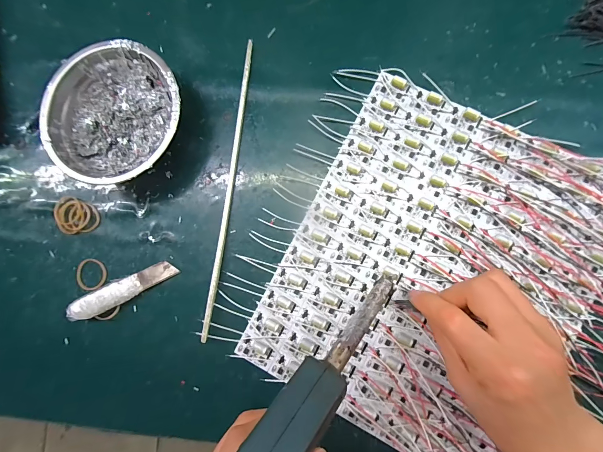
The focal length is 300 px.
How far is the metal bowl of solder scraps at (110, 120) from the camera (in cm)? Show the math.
Opposite edges: (110, 39), (110, 185)
Physical span: about 13.5 cm
Span in the image = 185 - 39 = 146 px
Distance = focal length * physical span / span in the image = 300 * 13.5 / 146 = 27.7 cm
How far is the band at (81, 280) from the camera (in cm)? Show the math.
Opposite edges: (91, 258), (91, 291)
Physical span: about 3.2 cm
Span in the image = 291 - 258 = 33 px
Distance = focal length * physical span / span in the image = 300 * 3.2 / 33 = 29.1 cm
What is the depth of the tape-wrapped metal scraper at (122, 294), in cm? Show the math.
Opposite edges: (67, 318), (174, 266)
Physical span: about 11.2 cm
Span in the image = sqrt((174 - 67)^2 + (318 - 266)^2) = 119 px
Distance = focal length * physical span / span in the image = 300 * 11.2 / 119 = 28.2 cm
